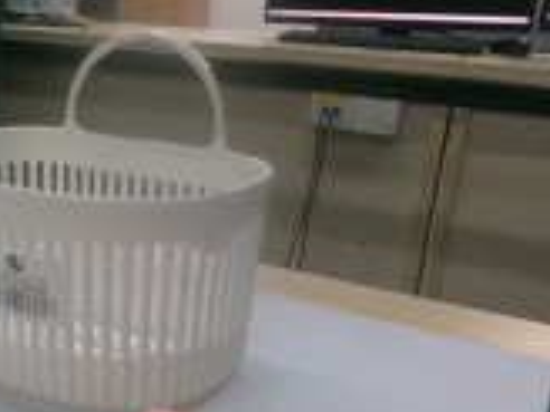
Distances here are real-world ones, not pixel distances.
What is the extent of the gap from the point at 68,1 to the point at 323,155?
0.990 meters

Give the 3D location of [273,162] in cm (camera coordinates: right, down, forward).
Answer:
(-1.0, -8.9, 156.5)

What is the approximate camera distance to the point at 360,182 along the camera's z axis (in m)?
1.525

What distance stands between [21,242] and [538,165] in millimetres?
1288

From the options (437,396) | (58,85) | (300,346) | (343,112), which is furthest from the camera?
(58,85)

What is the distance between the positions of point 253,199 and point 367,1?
5.225 feet

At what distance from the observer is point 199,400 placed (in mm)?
323

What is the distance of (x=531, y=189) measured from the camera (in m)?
1.447

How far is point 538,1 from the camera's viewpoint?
169.4cm

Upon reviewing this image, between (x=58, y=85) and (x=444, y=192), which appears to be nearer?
(x=444, y=192)

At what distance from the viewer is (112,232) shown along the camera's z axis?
0.272 meters

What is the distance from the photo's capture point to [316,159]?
152.8 centimetres

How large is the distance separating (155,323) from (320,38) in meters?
1.481

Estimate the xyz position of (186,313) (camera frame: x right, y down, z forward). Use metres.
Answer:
(-0.037, 0.044, 0.298)

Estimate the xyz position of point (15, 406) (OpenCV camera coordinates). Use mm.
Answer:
(-113, 88, 298)

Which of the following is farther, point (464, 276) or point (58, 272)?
point (464, 276)

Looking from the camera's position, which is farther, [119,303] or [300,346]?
[300,346]

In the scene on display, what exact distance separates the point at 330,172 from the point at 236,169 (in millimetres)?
1186

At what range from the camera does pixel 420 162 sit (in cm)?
148.1

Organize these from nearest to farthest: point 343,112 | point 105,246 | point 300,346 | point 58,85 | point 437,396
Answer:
point 105,246 → point 437,396 → point 300,346 → point 343,112 → point 58,85

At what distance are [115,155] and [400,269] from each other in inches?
48.14

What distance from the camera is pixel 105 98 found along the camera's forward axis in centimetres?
166.0

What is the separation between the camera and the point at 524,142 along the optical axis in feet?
4.690
